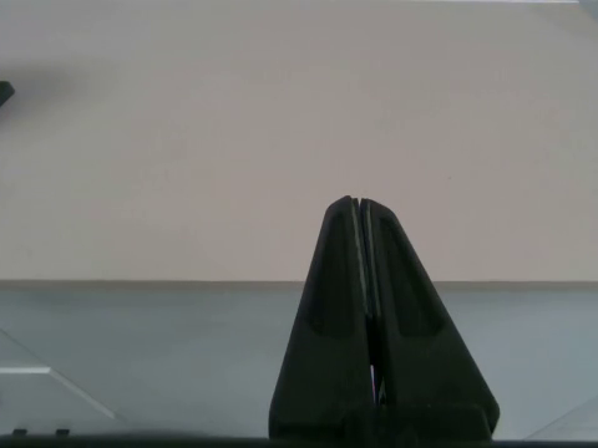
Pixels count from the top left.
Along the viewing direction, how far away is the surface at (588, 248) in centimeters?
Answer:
36.9 cm
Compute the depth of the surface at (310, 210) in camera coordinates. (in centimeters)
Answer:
42.2 cm
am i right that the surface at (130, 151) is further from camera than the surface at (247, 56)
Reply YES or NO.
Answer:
NO
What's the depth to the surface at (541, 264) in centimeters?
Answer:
36.2 cm
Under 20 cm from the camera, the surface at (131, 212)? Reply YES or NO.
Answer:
NO
